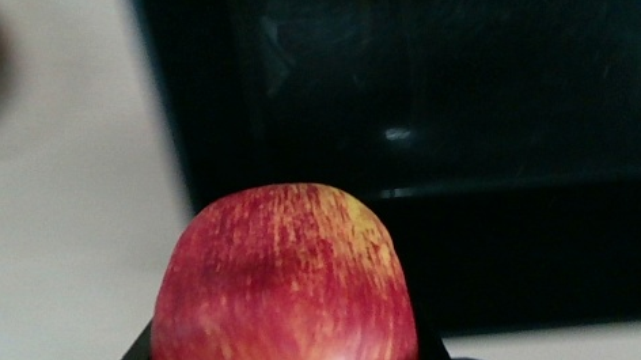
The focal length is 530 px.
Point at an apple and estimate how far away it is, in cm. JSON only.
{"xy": [285, 329], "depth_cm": 11.8}
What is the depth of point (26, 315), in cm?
36.8
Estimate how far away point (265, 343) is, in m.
0.116
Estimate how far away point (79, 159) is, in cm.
30.7
